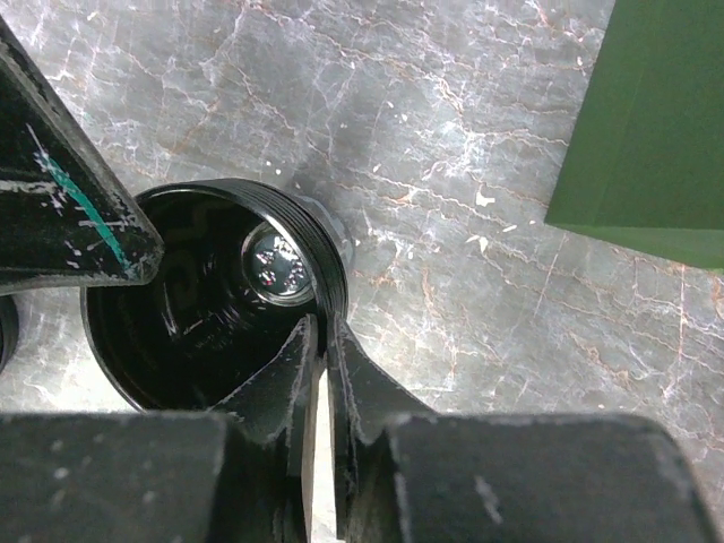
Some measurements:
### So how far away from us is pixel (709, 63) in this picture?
Pixel (709, 63) appears at a camera distance of 18.1 centimetres.

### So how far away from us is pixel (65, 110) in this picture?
Pixel (65, 110) appears at a camera distance of 9.0 centimetres.

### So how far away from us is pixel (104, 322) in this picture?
Pixel (104, 322) appears at a camera distance of 16.5 centimetres.

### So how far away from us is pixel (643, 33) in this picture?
Pixel (643, 33) appears at a camera distance of 23.5 centimetres.

